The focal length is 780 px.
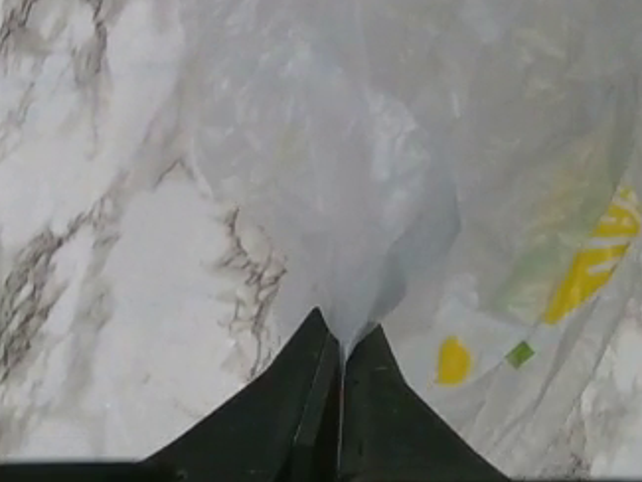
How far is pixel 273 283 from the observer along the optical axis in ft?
1.08

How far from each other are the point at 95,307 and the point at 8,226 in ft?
0.17

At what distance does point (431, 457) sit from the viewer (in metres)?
0.08

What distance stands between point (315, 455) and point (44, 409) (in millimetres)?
283

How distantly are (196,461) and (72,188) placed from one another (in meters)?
0.28

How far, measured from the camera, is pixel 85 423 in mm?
336

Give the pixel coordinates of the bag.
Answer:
[388, 16]

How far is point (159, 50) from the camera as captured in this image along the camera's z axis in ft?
1.08

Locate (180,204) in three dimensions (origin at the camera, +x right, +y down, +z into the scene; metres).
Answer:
(-0.059, -0.015, 0.331)

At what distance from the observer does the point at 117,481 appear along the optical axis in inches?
1.37

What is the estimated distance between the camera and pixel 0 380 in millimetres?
337

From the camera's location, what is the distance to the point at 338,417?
0.10 meters

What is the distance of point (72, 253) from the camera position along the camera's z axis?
334mm

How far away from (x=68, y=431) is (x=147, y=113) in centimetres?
13.9

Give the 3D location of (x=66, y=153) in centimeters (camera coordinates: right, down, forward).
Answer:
(-10.7, -3.7, 33.3)
